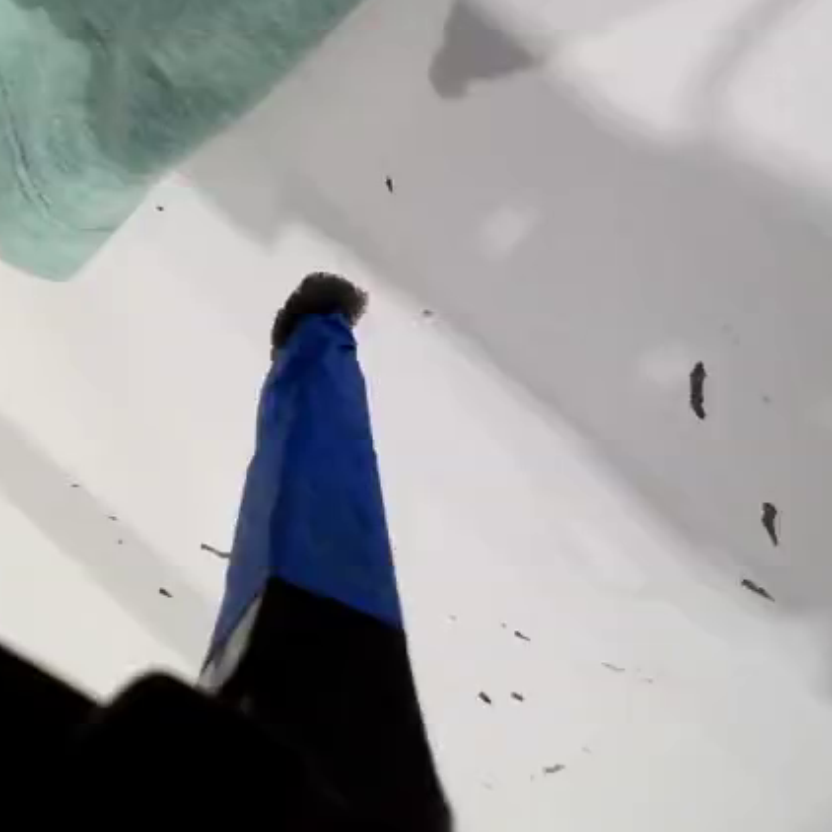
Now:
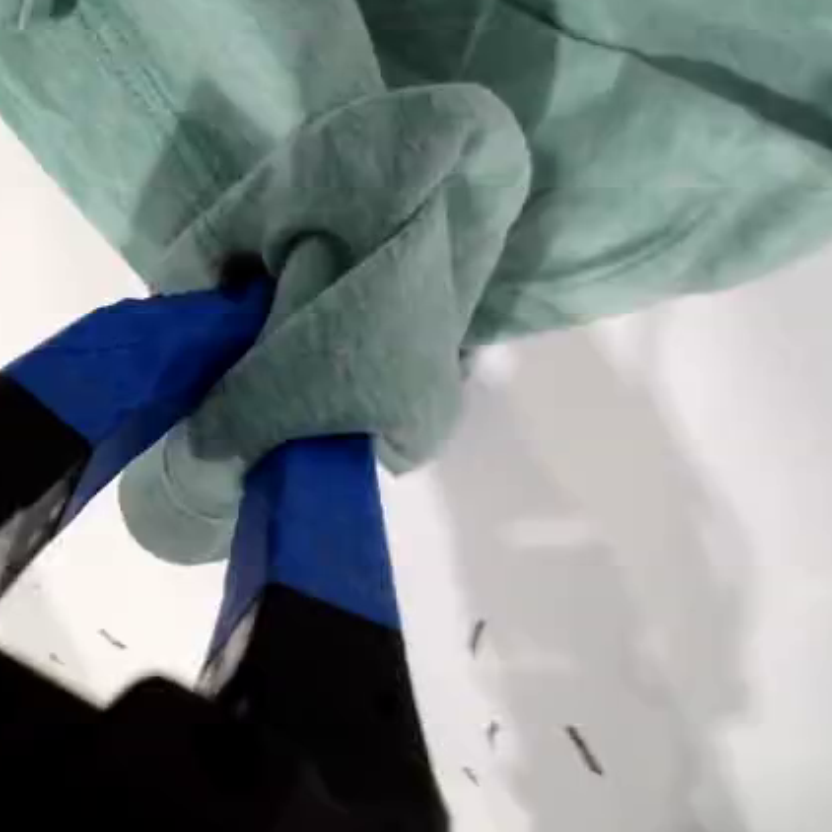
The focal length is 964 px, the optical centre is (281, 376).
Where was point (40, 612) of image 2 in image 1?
[158, 619]
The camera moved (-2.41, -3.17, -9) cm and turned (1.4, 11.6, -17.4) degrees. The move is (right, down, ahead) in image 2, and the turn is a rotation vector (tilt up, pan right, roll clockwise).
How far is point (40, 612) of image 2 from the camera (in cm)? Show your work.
In image 1: (158, 619)
Lens distortion: small
Without the rotation = (158, 619) rotated by (-1.4, -11.6, 17.4) degrees = (-124, 577)
Disparity in x = -124 - 40 = -164 px
Pixels from centre = -124 - 281 = -405 px
Depth = (focal length * move right - pixels from centre * move ahead) / disparity = (964 * (-2.41) - (-405) * (-9)) / (-164) = (-2323.24 - 3645) / (-164) = -5968.24 / (-164) = 36.4 cm
